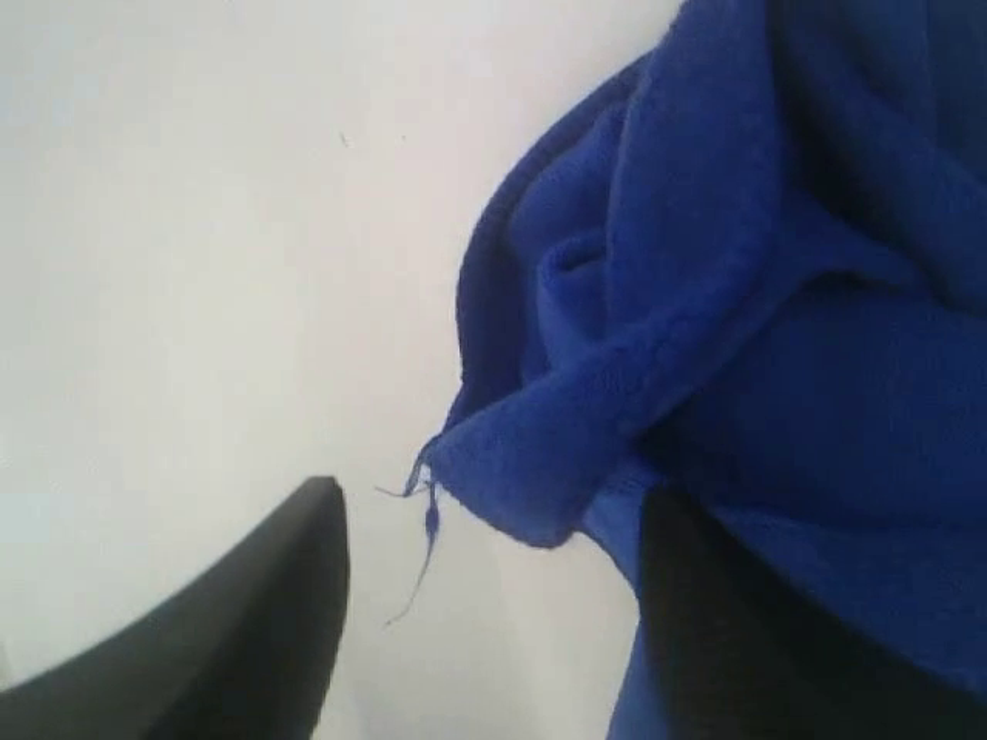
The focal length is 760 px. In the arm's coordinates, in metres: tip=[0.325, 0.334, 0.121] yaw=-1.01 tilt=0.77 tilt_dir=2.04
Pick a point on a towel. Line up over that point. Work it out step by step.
Towel: pixel (813, 322)
Where the gripper would land: (660, 442)
Offset right in the picture ~ 0.021 m
Offset up in the picture ~ 0.027 m
Picture right, in the arm's axes = (cos(yaw), sin(yaw)) = (cos(-1.01), sin(-1.01)) = (0.532, -0.847)
Picture up, in the arm's axes = (-sin(yaw), cos(yaw)) = (0.847, 0.532)
Move = offset right * picture right + offset up * picture up = 0.021 * (0.532, -0.847) + 0.027 * (0.847, 0.532) = (0.034, -0.003) m
Target = tip + move = (0.325, 0.334) + (0.034, -0.003) = (0.359, 0.331) m
Length of the move = sqrt(0.034**2 + (-0.003)**2) = 0.034 m
Lined up before moving (within 0.02 m)? 0.034 >= 0.02, so no
